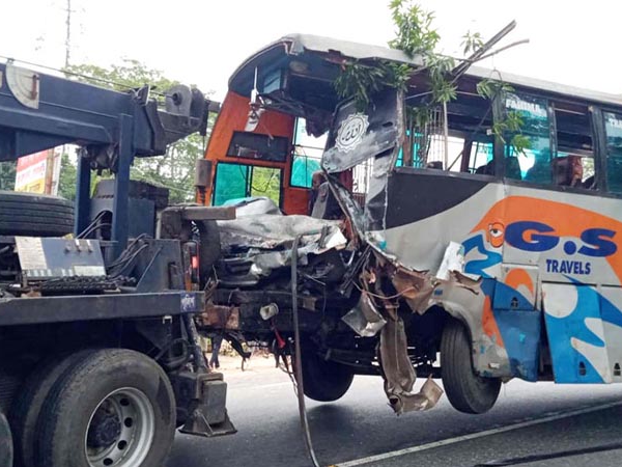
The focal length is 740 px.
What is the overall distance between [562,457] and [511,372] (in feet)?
2.50

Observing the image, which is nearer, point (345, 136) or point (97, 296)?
point (97, 296)

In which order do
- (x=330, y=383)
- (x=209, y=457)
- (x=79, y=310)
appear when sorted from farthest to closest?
1. (x=330, y=383)
2. (x=209, y=457)
3. (x=79, y=310)

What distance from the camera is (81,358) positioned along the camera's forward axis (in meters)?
4.15

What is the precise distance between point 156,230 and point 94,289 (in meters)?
1.02

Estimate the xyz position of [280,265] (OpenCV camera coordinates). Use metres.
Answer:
(-0.23, 0.24, 5.60)

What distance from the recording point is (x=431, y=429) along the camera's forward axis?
6918 millimetres

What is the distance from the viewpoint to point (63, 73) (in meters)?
5.15

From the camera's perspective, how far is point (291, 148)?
7.67 metres

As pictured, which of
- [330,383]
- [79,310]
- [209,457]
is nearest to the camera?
[79,310]

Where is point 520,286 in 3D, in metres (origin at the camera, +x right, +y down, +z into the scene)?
(1.79, 0.46, 6.37)

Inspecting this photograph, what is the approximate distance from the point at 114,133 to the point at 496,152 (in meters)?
3.24

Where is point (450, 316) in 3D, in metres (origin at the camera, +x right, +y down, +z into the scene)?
(1.16, 0.69, 6.21)

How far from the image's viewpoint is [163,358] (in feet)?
15.5

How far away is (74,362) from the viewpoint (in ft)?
13.5

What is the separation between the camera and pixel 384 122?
19.9 feet

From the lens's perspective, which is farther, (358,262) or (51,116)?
(358,262)

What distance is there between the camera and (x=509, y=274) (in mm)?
6317

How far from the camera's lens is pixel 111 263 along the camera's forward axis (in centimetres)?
476

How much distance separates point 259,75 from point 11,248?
121 inches

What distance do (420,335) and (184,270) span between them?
2.41m

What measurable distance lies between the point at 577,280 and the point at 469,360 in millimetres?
1351

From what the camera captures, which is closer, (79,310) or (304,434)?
(79,310)
